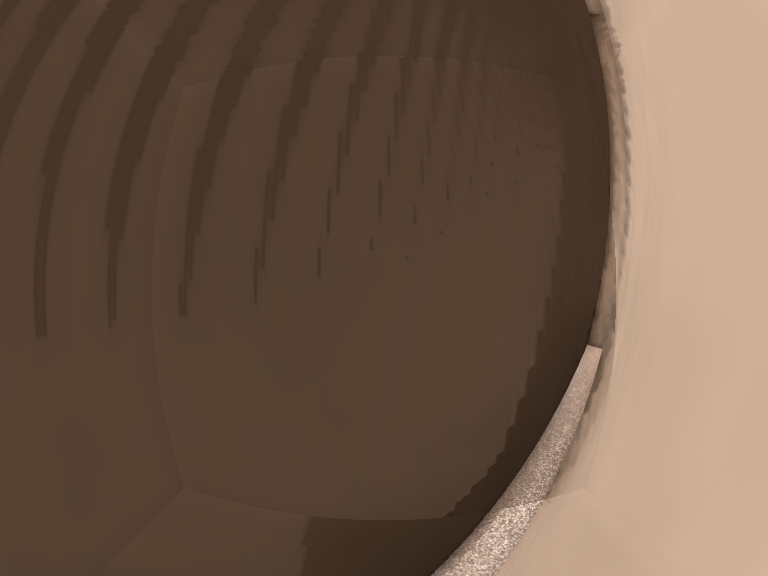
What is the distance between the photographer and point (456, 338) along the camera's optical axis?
20.4 centimetres

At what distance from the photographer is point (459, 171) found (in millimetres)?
167

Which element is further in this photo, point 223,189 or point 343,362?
point 343,362

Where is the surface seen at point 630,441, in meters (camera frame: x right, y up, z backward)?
(0.083, -0.052, -0.065)

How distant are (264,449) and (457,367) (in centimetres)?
15.3

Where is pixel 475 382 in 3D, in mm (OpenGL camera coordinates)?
(83, -86, -250)

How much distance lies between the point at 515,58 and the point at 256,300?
30.8 cm

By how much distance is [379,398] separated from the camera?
156 millimetres

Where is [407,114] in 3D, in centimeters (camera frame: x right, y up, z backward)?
(1.2, 8.5, -12.8)

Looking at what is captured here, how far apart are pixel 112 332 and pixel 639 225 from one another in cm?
42.7

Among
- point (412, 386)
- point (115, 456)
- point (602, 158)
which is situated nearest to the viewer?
point (115, 456)

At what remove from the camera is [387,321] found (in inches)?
5.80

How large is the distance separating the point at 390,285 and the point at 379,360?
1.55 inches

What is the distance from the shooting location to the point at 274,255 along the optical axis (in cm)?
9.8

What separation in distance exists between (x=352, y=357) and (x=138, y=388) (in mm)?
93

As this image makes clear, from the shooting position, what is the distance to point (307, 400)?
12.1cm

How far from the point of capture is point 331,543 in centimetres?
15.5

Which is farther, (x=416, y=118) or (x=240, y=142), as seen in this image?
(x=416, y=118)

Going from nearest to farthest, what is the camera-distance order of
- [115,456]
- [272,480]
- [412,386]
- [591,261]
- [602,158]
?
[115,456] → [272,480] → [412,386] → [591,261] → [602,158]

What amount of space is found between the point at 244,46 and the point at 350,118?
0.172 feet

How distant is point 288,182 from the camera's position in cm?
9.6

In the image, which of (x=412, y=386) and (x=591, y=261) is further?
(x=591, y=261)

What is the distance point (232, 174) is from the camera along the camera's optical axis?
0.08 meters
